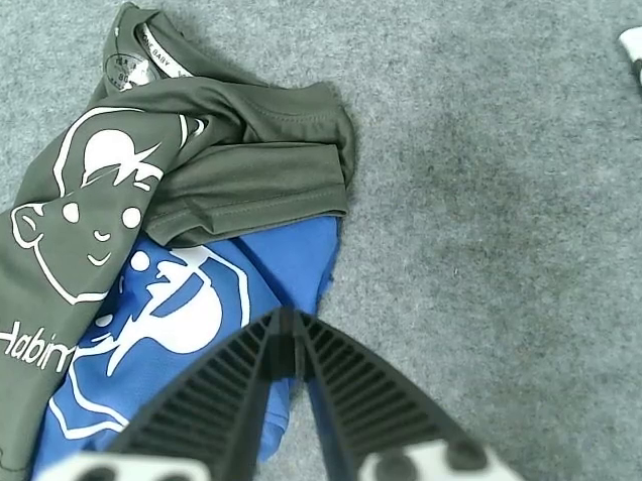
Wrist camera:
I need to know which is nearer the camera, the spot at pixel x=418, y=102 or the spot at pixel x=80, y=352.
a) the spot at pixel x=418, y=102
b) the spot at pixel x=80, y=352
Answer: b) the spot at pixel x=80, y=352
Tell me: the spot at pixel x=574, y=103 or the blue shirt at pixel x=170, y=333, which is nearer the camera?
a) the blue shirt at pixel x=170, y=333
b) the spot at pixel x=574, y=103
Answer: a) the blue shirt at pixel x=170, y=333
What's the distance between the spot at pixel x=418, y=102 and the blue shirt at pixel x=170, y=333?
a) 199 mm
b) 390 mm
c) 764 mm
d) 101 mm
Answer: a) 199 mm
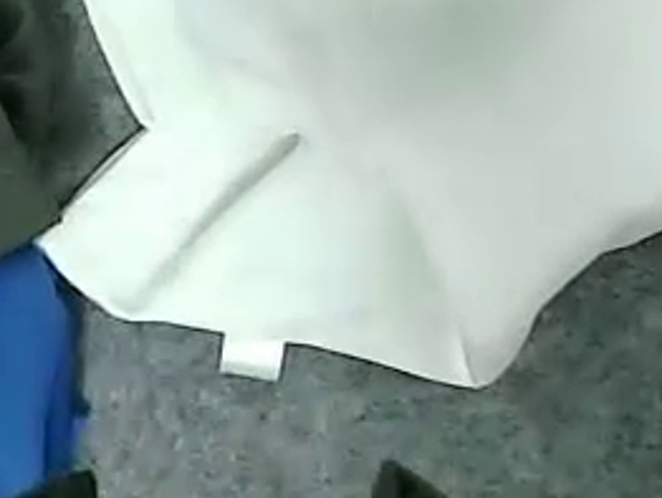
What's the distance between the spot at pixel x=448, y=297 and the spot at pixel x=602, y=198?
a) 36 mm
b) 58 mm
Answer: a) 36 mm
